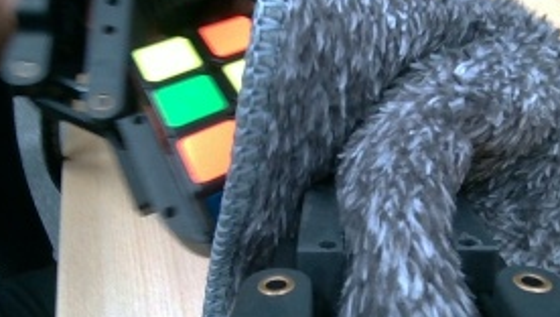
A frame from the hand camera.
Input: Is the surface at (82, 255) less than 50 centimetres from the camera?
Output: Yep.
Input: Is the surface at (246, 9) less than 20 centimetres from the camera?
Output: Yep.
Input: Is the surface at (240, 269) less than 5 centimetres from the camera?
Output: Nope.
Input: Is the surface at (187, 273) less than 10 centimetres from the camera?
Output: Nope.
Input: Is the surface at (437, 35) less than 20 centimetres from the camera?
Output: Yep.
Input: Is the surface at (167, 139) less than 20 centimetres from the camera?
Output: Yep.
